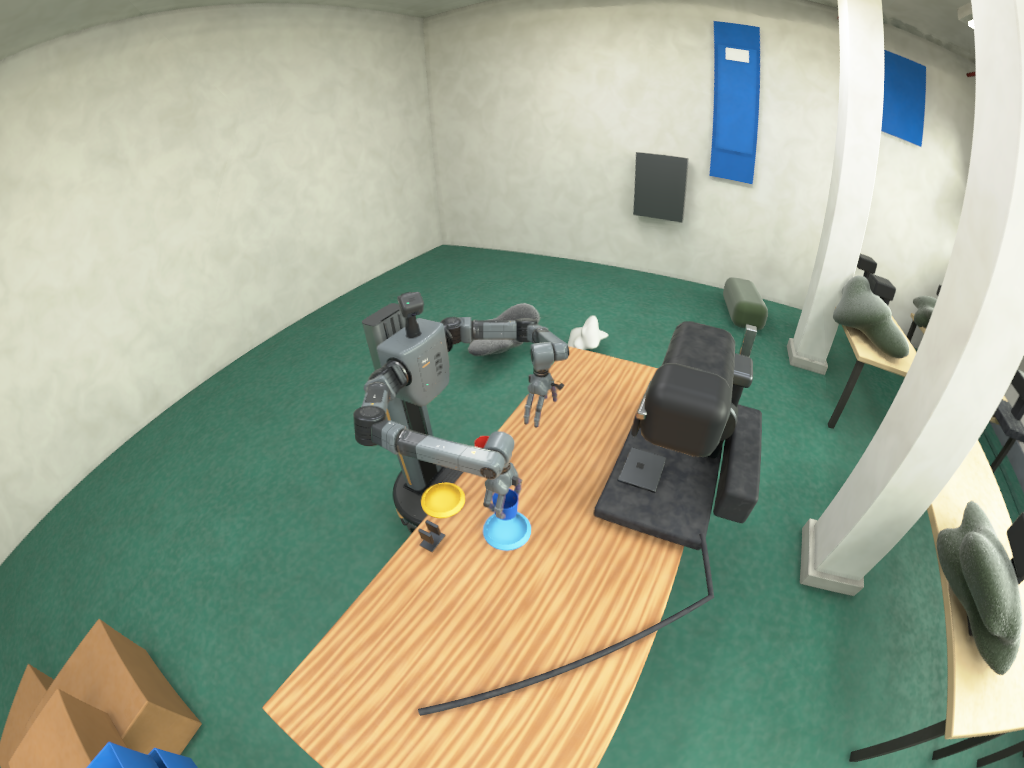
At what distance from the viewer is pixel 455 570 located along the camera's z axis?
128.9 cm

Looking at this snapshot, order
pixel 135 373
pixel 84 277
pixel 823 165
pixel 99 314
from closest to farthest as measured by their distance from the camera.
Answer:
pixel 84 277
pixel 99 314
pixel 135 373
pixel 823 165

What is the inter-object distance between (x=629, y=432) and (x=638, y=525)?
0.496m

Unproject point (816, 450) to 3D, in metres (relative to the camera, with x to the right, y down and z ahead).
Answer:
(2.477, 0.541, 2.567)

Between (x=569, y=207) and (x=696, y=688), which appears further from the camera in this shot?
(x=569, y=207)

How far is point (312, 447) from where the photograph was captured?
9.555 feet

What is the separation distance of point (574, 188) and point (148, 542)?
21.596 feet

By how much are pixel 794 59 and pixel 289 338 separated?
7345 mm

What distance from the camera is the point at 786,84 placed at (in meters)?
3.135

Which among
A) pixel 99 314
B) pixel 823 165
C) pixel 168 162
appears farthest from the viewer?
pixel 823 165

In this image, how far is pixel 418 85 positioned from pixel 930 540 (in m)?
8.576

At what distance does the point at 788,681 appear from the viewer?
1.295m

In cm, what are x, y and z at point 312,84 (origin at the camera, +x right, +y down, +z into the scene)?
(-260.2, -390.7, 372.8)

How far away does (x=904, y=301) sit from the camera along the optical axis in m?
3.623

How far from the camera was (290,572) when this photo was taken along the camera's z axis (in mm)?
2008

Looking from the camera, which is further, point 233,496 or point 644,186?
point 644,186

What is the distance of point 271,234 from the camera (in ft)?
13.552

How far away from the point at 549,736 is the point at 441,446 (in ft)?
3.006

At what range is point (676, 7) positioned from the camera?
3.187 metres

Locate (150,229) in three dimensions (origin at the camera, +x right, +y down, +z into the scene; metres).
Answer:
(-3.745, -1.600, 2.715)

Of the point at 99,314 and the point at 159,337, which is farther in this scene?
the point at 159,337

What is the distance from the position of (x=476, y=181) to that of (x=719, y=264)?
411.1 centimetres

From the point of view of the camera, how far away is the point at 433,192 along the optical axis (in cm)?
654.5
